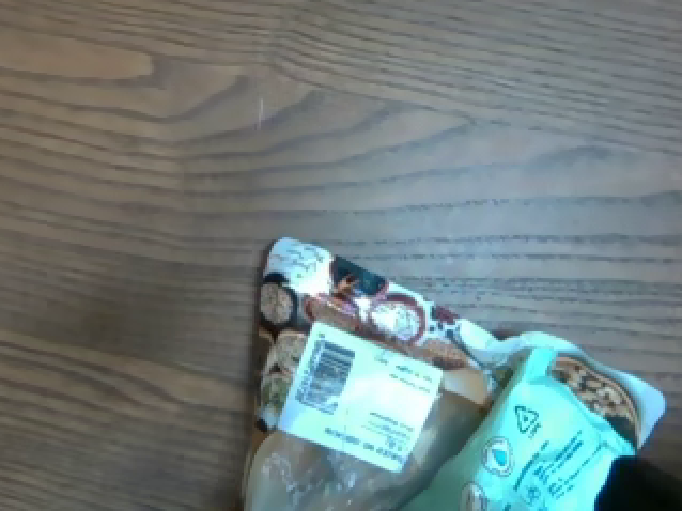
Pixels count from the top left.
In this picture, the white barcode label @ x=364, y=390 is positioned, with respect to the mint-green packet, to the left.
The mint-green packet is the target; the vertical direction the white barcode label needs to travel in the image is down.
